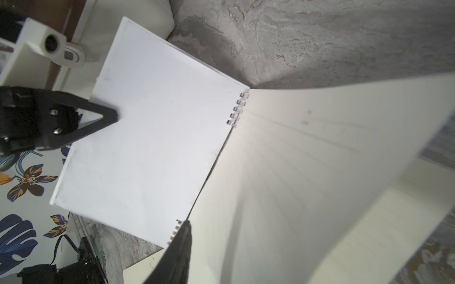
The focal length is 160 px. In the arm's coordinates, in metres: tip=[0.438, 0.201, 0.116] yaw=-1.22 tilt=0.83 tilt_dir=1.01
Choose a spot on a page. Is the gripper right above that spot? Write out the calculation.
Page: at (135, 173)
Spot straight below the gripper: (274, 199)
Gap right in the image ≈ -0.179 m
Gap up in the image ≈ 0.026 m
Image right, in the arm's axes = (cos(yaw), sin(yaw)) = (cos(-1.22), sin(-1.22)) = (0.344, -0.939)
Image up, in the arm's axes = (-sin(yaw), cos(yaw)) = (0.939, 0.344)
Move = gap right · image right + gap up · image up = -0.179 · (0.344, -0.939) + 0.026 · (0.939, 0.344) = (-0.037, 0.177) m
Target = tip + move = (0.438, 0.201) + (-0.037, 0.177) = (0.401, 0.378) m
Distance to move = √((-0.037)² + 0.177²) = 0.181 m
Lined up (within 0.02 m)? 0.181 ≥ 0.02, so no
